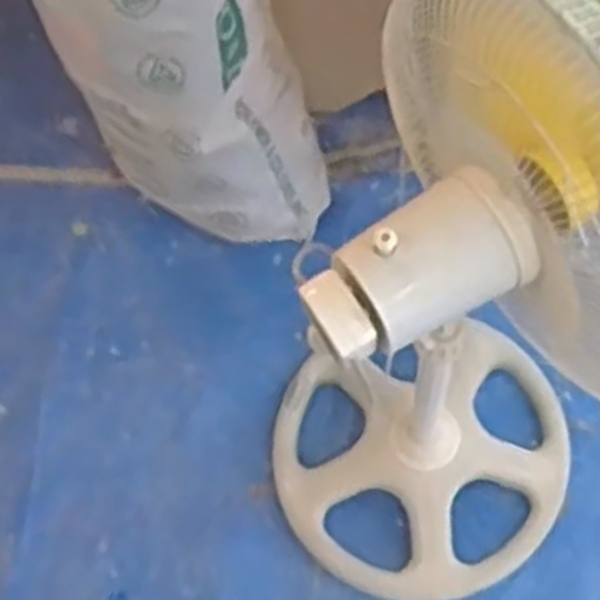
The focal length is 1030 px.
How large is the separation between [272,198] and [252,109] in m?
0.175

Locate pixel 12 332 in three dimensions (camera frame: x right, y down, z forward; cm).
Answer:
(-43.1, 4.9, 161.0)

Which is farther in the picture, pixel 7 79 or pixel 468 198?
pixel 7 79

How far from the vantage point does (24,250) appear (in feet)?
5.715

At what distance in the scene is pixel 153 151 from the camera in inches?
55.09

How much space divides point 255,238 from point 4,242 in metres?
0.428

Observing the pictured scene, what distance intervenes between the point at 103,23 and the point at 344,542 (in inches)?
29.16

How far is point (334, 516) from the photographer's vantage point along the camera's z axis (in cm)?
143.0

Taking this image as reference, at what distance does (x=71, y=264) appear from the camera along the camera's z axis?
68.15 inches

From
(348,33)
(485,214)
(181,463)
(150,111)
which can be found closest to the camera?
(485,214)

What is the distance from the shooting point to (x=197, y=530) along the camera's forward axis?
1.464 metres

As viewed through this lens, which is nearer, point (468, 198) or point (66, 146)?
point (468, 198)

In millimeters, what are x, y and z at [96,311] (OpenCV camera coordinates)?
(-310, 17, 1625)

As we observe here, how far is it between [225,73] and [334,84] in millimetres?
440

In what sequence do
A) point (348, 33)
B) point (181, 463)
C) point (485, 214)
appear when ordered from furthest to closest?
point (348, 33) > point (181, 463) > point (485, 214)

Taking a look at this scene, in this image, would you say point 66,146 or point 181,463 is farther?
point 66,146

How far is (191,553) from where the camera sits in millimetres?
1451

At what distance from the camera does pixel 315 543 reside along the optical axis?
4.670ft

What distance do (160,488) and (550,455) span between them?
0.553 metres

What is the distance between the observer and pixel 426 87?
0.913 meters

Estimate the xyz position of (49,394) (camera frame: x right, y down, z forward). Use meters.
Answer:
(-0.370, 0.139, 1.582)

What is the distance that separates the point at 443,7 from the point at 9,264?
3.495ft

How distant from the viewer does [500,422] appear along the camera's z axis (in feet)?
4.903
